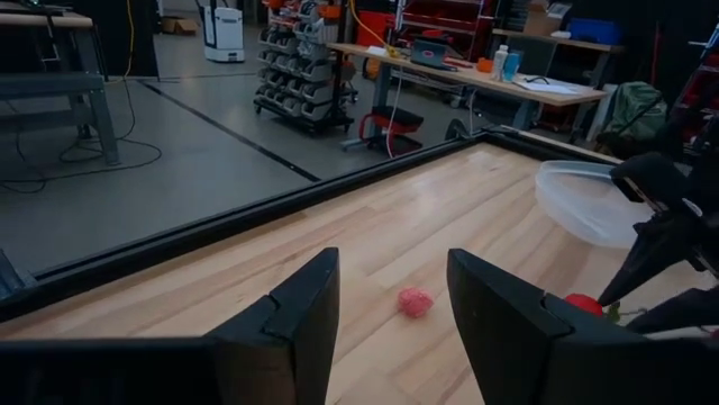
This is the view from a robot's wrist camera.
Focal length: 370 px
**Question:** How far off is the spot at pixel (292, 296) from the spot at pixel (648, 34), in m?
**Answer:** 4.17

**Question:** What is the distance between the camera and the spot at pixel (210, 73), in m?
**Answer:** 4.84

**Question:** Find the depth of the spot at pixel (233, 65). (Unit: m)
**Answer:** 5.16

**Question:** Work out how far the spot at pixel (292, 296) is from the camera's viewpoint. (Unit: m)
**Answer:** 0.07

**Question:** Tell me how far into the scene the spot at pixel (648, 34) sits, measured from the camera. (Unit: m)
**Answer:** 3.09

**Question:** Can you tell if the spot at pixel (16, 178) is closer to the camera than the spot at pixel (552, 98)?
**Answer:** no

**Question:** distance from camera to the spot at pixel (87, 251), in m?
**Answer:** 1.60

